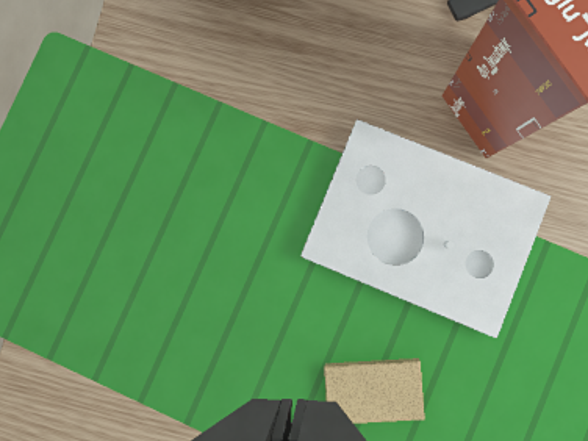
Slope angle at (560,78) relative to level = 89 deg
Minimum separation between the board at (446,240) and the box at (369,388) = 0.034 m
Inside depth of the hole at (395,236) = 0.012 m
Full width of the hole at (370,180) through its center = 0.020 m
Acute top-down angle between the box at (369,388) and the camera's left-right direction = 4 deg
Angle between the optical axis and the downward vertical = 7 deg
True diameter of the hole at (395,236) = 0.038 m
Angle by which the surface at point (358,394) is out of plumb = 90 deg
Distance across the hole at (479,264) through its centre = 0.019 m
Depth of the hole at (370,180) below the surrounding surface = 0.005 m
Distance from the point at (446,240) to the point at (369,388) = 0.111 m
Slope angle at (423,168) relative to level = 0 deg
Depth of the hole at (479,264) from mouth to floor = 0.008 m
